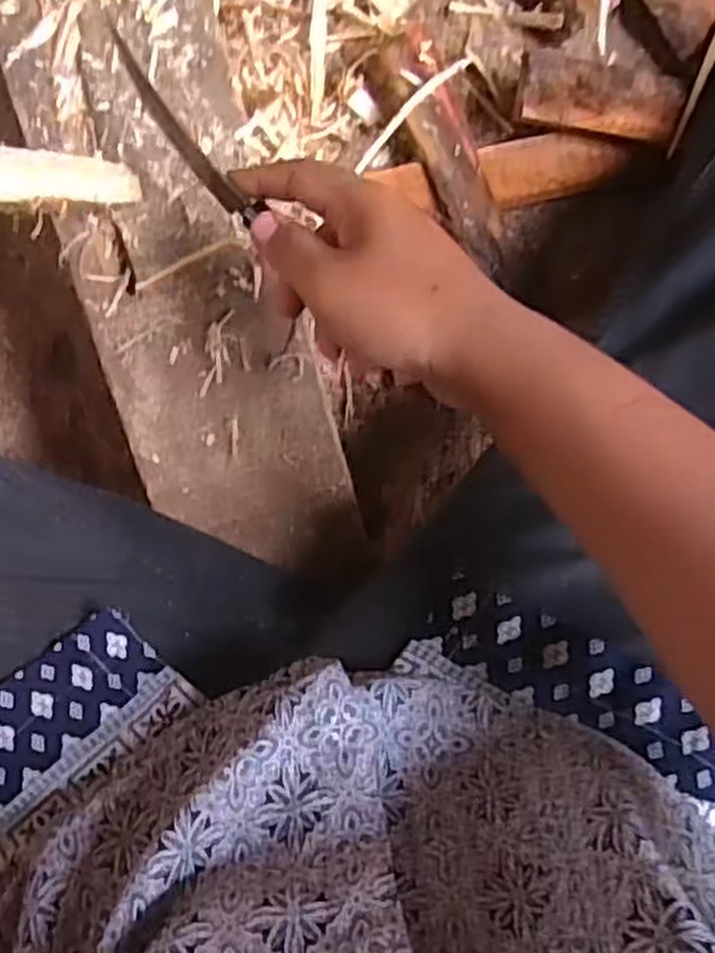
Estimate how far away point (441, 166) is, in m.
0.535
